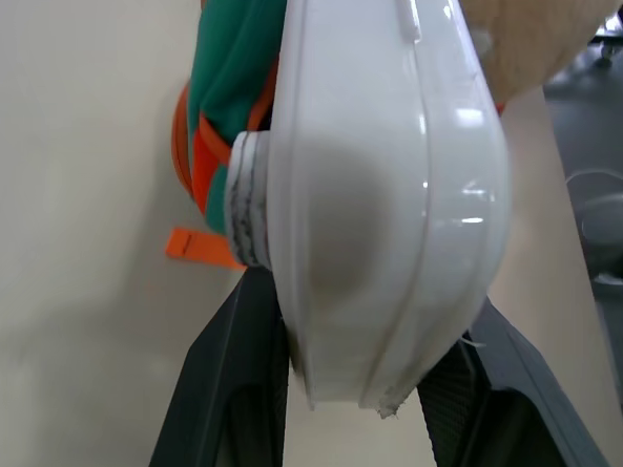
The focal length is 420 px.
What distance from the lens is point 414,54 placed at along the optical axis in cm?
6.1

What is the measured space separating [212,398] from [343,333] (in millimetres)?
21

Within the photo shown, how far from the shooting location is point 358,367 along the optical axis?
0.207ft

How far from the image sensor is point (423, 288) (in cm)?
5.4

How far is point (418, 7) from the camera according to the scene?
2.54 inches

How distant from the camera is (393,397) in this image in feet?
0.230

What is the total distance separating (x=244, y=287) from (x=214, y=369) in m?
0.016

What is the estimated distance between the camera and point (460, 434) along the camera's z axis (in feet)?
0.208

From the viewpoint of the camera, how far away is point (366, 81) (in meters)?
0.058

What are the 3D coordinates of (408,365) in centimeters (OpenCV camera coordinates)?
(1.4, 2.0, 6.2)

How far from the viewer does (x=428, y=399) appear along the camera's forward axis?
0.074m

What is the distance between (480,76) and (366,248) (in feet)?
0.103

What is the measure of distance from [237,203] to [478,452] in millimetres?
54

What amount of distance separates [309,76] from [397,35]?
0.054 feet

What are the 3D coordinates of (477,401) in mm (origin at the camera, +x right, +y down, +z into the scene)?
(24, 24, 59)

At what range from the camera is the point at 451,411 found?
66 mm

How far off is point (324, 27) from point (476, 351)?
0.052 m

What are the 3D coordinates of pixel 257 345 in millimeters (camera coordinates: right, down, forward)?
(-8, 18, 65)
